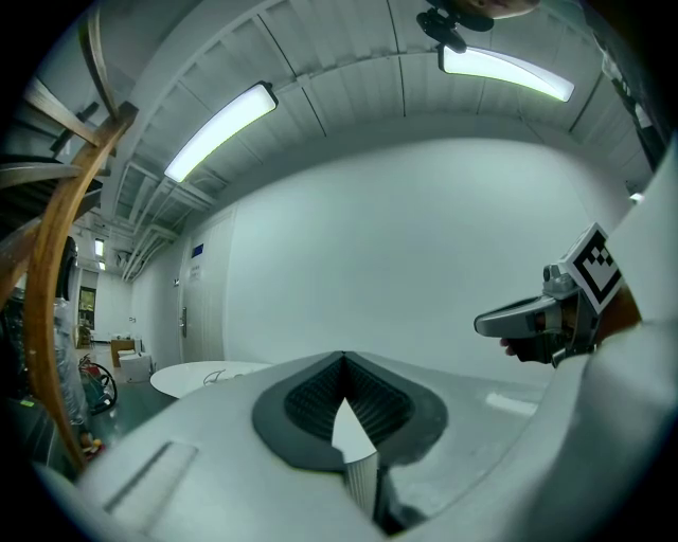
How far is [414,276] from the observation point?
72.1 cm

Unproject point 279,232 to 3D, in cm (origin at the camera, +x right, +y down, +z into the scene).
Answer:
(-42.5, -27.0, 101.5)

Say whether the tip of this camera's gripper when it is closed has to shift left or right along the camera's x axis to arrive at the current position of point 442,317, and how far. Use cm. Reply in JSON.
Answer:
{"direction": "right", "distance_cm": 44.7}

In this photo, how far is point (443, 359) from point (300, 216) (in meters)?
1.123

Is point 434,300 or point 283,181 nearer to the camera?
point 434,300

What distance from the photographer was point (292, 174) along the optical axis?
1096 millimetres

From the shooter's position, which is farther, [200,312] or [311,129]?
[200,312]

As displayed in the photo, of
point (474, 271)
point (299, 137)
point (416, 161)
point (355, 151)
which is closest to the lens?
point (474, 271)

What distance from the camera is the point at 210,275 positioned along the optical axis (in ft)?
3.901

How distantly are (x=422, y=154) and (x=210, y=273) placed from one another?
188.8 cm

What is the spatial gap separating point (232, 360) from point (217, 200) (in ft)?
5.247

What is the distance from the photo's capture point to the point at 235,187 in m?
1.327

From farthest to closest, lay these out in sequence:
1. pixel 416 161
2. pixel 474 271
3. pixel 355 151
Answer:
pixel 355 151
pixel 416 161
pixel 474 271

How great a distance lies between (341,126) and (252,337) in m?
1.728

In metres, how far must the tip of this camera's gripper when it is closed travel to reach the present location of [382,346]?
0.690

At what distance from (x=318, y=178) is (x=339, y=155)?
0.795 feet

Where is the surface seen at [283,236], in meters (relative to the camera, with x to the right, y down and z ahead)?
(-0.386, -0.235, 0.997)

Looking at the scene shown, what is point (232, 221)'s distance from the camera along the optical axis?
47.86 inches

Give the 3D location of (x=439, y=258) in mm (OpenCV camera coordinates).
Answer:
(462, -66, 699)

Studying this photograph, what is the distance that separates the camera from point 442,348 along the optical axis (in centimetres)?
62.2

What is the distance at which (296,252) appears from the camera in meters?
0.941

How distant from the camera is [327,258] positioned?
871 millimetres

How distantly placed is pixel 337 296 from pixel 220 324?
99.0 cm

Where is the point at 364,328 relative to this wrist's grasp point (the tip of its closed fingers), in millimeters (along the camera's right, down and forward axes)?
(100, 219, 637)

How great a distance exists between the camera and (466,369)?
56.2cm

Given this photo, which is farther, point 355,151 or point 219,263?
point 219,263

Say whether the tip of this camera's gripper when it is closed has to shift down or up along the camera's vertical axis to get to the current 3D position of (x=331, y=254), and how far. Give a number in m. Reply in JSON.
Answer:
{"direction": "up", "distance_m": 0.152}
